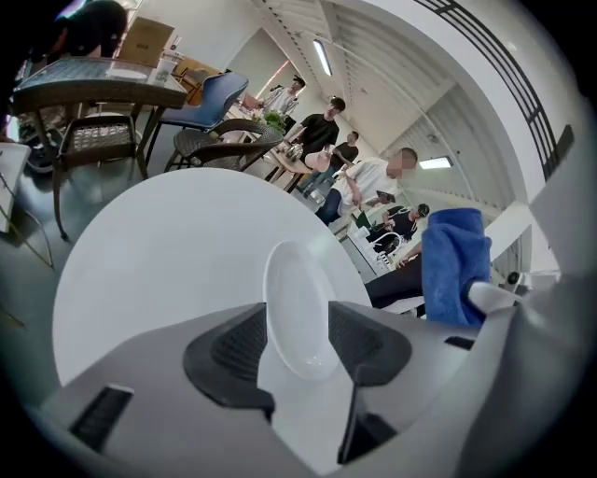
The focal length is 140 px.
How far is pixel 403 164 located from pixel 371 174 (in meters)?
0.270

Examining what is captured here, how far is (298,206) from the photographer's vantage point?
0.331 metres

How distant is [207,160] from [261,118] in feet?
3.526

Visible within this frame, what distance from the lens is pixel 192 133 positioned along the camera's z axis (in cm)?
60.8

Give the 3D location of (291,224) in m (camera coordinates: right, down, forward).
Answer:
(-0.012, -0.025, 0.285)

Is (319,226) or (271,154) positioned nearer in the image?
(319,226)

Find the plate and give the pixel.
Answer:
(298, 309)

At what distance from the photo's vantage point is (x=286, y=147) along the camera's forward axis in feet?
4.909

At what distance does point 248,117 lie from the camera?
4.072 feet

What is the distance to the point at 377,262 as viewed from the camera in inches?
53.21

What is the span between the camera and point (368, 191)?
1124 mm

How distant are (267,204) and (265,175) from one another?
105.26 inches

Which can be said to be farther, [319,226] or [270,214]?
[319,226]

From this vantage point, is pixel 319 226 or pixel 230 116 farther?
pixel 230 116

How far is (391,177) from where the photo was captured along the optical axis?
100.0cm

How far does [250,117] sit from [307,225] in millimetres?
1630

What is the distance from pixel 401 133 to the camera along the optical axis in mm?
2513

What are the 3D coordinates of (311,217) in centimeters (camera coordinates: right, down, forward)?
(3.4, -5.0, 35.0)
